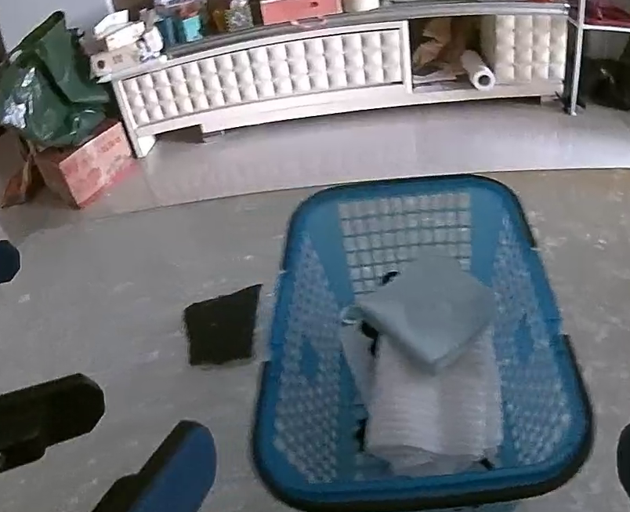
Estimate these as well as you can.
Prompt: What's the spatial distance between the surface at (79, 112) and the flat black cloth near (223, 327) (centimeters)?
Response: 153.5

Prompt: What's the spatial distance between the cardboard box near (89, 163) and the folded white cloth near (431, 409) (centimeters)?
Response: 167.4

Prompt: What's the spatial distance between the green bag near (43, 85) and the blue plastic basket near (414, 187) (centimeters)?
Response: 161.9

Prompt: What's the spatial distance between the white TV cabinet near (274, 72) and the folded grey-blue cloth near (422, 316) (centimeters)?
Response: 147.5

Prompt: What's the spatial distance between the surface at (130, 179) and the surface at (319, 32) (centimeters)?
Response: 85.5

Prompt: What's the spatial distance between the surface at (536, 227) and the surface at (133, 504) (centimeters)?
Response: 49.8

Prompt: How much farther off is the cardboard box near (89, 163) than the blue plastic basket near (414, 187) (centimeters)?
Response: 123.5

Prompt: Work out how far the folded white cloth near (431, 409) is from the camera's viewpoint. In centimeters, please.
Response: 26.3

